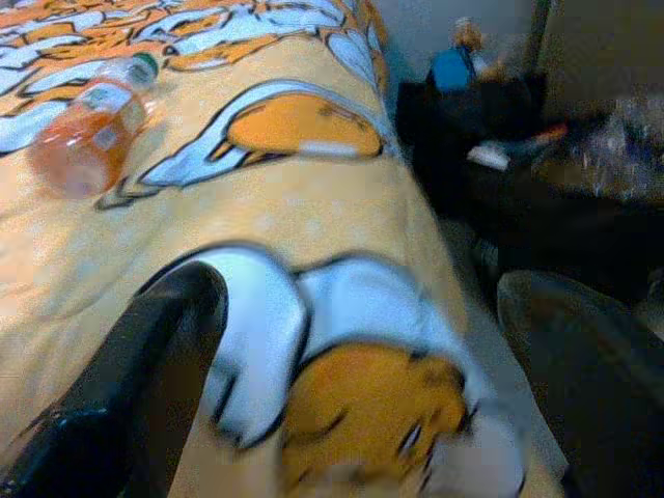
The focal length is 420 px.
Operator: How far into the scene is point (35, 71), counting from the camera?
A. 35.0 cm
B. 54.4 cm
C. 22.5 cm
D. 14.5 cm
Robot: B. 54.4 cm
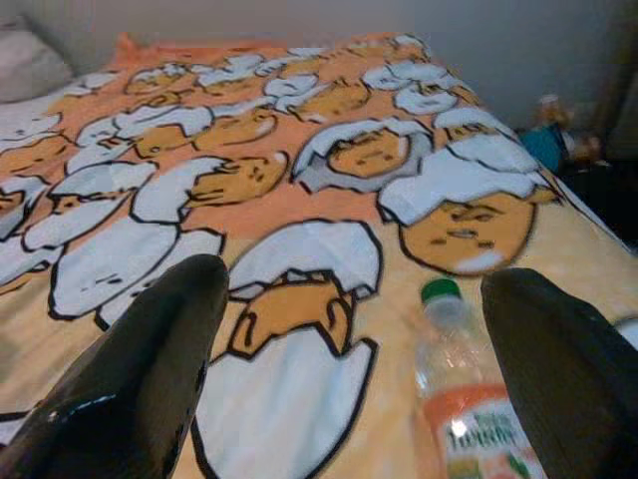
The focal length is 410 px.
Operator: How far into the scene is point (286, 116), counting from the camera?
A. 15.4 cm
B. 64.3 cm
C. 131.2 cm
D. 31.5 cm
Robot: B. 64.3 cm
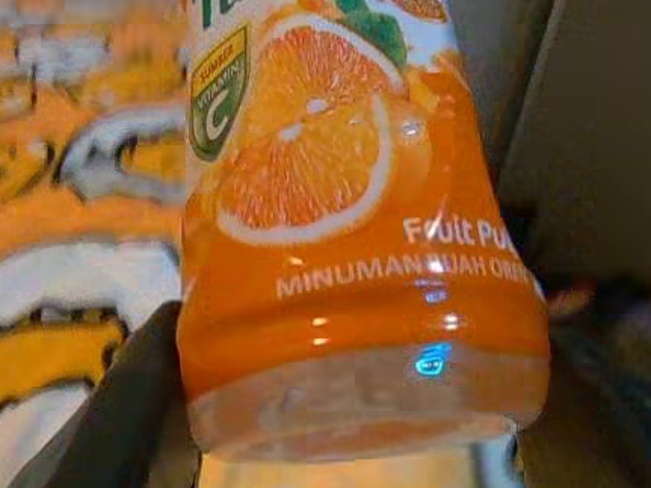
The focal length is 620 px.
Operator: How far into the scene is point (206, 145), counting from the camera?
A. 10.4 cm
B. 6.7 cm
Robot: A. 10.4 cm
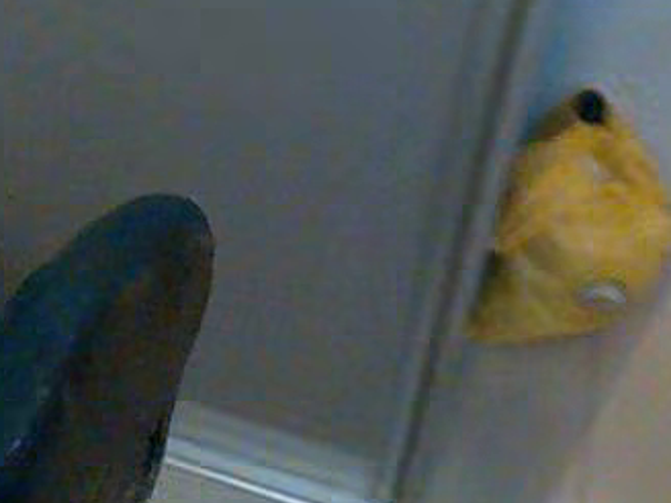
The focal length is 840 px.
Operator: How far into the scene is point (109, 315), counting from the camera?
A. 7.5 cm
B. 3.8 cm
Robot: A. 7.5 cm
